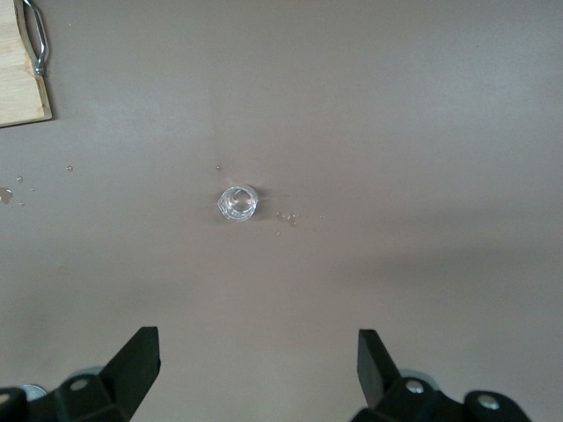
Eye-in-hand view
Prompt: Report the depth value at the wooden cutting board at column 18, row 98.
Response: Depth: 48.3 cm.

Prompt: What's the z-distance of the point at column 508, row 348 from the camera?
Response: That's 56.2 cm.

Prompt: Can you measure the wooden cutting board at column 18, row 98 to the point at column 426, row 108?
Response: They're about 58.9 cm apart.

